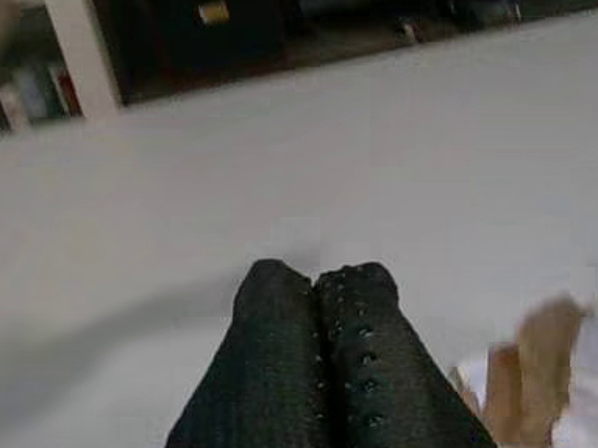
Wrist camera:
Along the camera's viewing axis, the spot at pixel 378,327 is 7.5 centimeters out.
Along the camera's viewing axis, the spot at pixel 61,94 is 106.6 centimeters out.
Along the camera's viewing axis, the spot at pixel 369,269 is 9.5 centimeters out.
